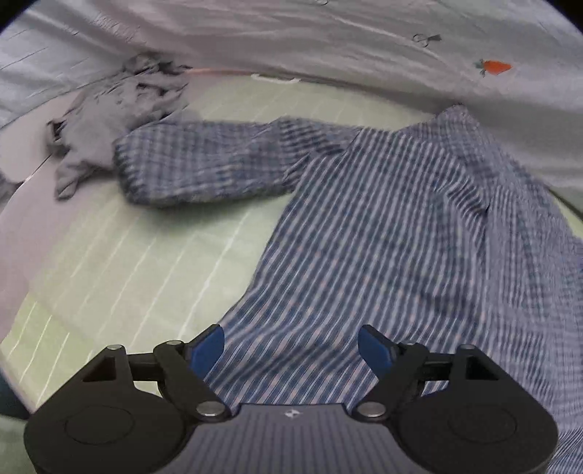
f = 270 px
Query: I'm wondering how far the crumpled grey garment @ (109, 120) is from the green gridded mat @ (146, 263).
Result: 22.7 cm
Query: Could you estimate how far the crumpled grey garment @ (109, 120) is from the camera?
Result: 28.7 cm
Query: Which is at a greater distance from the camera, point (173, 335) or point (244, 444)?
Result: point (173, 335)
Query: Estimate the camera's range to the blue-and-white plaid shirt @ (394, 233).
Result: 25.6 cm
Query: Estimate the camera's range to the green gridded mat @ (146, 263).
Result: 25.1 cm
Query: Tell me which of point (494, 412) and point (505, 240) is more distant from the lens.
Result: point (505, 240)
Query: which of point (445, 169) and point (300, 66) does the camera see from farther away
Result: point (300, 66)
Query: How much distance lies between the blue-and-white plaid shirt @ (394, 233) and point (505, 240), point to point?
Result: 17.1 cm
